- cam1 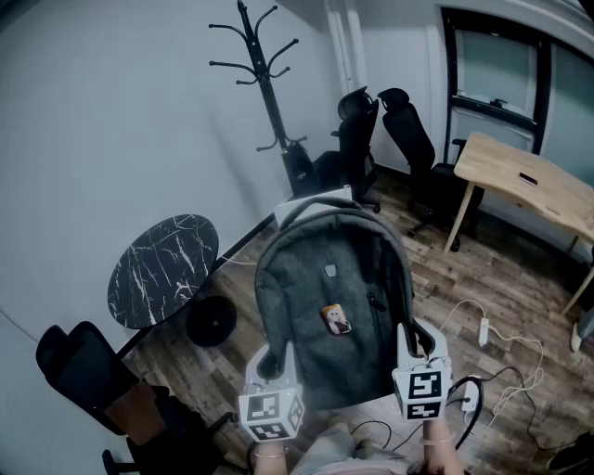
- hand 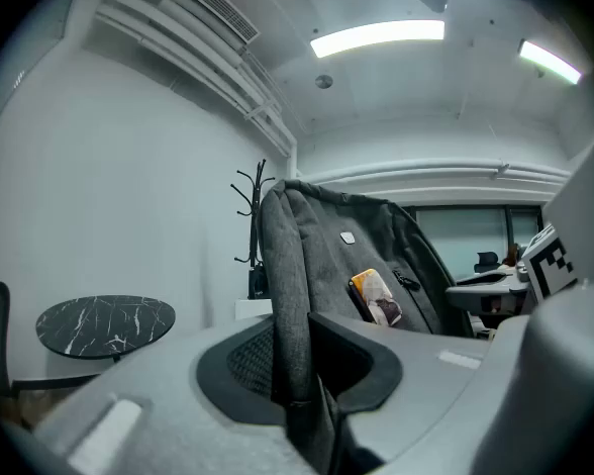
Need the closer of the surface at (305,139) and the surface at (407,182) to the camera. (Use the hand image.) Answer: Of the surface at (305,139) and the surface at (407,182), the one in front from the camera's view is the surface at (407,182).
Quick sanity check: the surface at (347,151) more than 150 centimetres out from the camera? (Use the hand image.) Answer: Yes
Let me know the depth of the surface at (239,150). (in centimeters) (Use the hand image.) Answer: The distance from the camera to the surface at (239,150) is 180 centimetres.
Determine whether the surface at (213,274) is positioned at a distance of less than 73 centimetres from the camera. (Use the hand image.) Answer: No
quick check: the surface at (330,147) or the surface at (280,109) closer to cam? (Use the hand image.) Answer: When the surface at (330,147) and the surface at (280,109) are compared by distance to the camera, the closer is the surface at (280,109).
